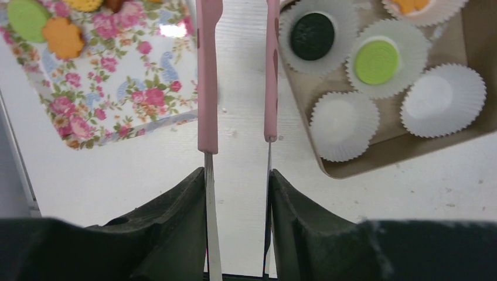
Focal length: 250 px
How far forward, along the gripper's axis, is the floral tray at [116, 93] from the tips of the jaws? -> 6.3 inches
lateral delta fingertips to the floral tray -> left 6.2 inches
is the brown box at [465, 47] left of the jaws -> no
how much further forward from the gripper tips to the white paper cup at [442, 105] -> 5.2 inches
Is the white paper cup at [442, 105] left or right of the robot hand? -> right
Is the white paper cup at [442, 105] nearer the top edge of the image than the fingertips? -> yes
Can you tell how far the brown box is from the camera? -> 10.3 inches
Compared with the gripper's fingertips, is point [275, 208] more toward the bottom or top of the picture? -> bottom
